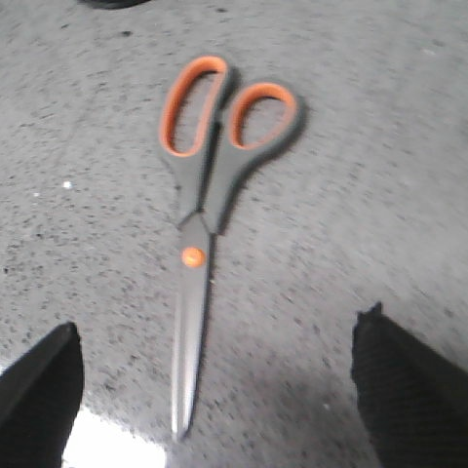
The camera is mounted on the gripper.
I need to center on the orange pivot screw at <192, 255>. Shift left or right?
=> Left
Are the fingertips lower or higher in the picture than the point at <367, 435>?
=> Higher
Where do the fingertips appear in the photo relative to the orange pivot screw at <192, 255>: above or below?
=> Below
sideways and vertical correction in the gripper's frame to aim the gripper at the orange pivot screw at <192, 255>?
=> Left: 1.3 cm; down: 2.7 cm
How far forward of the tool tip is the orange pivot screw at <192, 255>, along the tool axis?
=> 11.7 cm
